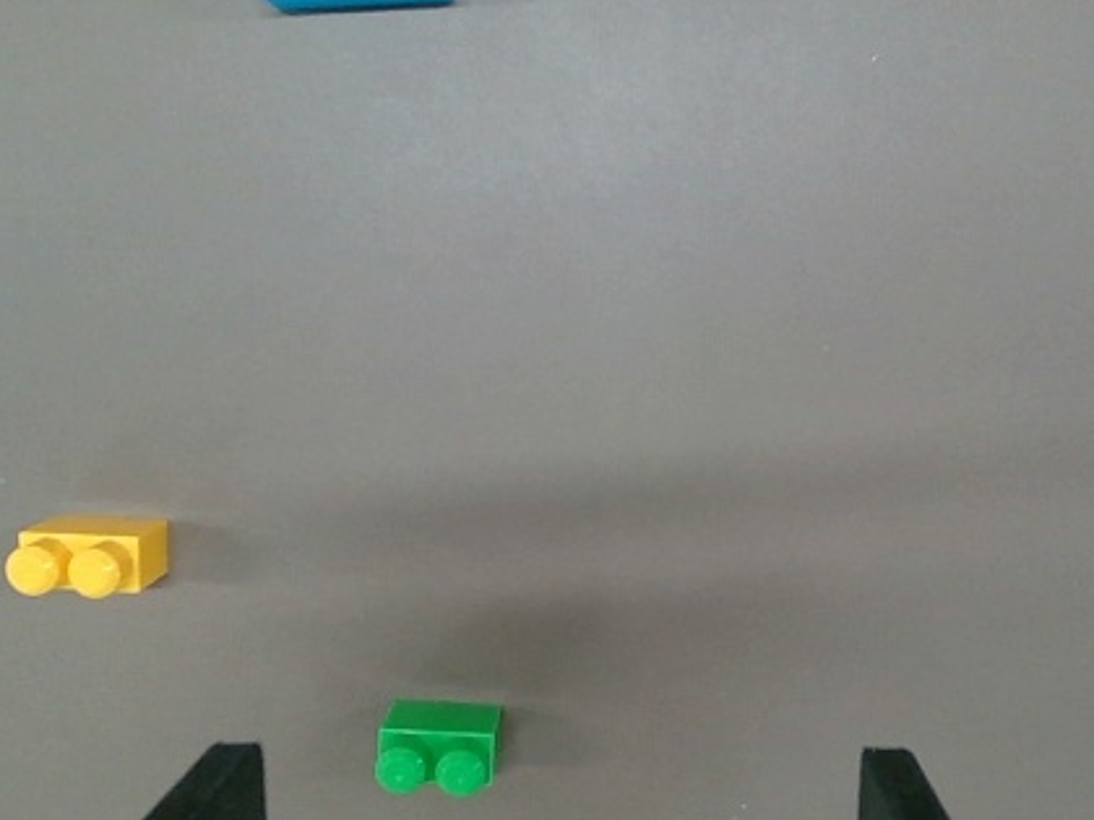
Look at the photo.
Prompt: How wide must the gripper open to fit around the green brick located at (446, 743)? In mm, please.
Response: 63 millimetres

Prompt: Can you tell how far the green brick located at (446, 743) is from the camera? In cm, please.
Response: 54.2 centimetres

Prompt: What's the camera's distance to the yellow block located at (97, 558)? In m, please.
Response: 0.515 metres

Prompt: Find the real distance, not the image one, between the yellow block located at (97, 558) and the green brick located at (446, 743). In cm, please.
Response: 20.5 centimetres

